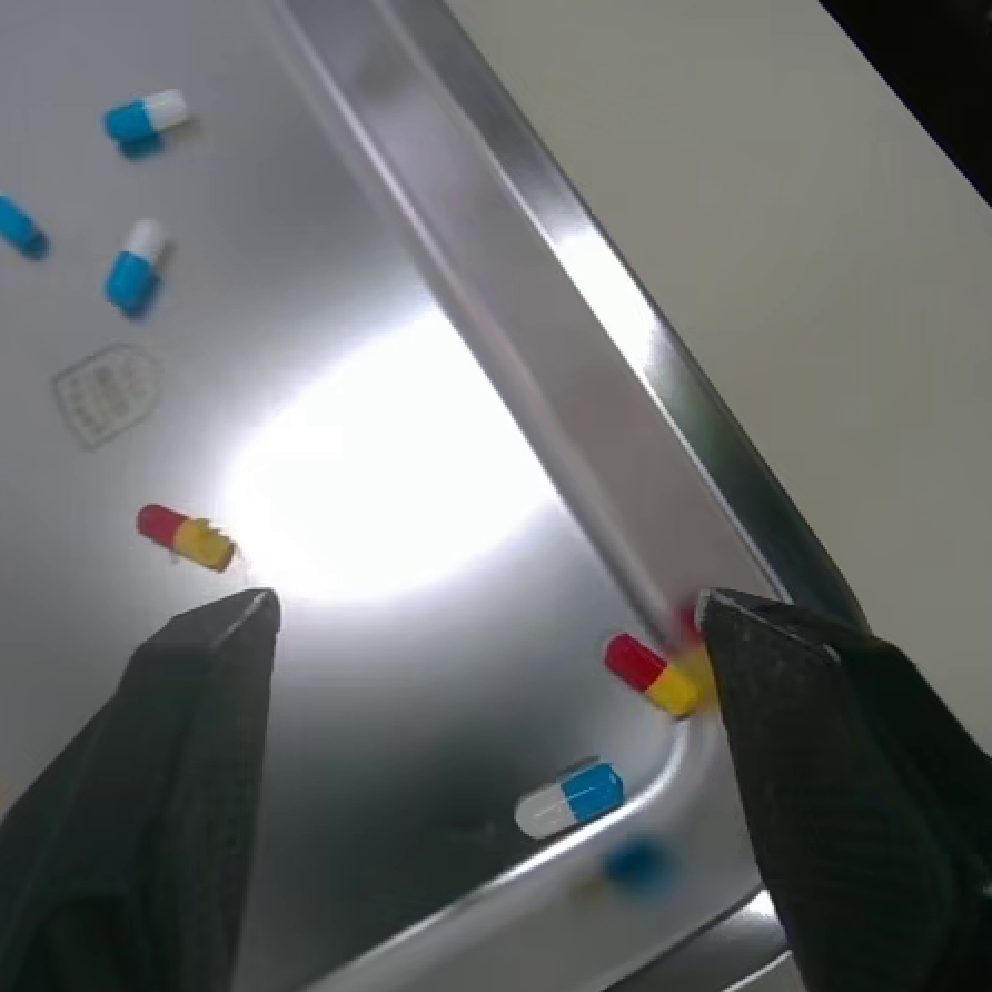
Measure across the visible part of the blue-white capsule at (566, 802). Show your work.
Real span ≈ 2.2 cm
Edges: (518, 827), (620, 776)
Span in the image = √((620 - 518)² + (827 - 776)²) = 114 px
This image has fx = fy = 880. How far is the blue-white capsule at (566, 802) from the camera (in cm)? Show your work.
Depth = focal length × real span / span in the image = 880 × 2.2 / 114 = 17.0 cm
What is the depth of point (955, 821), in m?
0.062
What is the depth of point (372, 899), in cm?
16.8
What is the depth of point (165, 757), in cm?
6.6
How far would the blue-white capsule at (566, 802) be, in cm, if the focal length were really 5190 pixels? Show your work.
Depth = focal length × real span / span in the image = 5190 × 2.2 / 114 = 100.2 cm
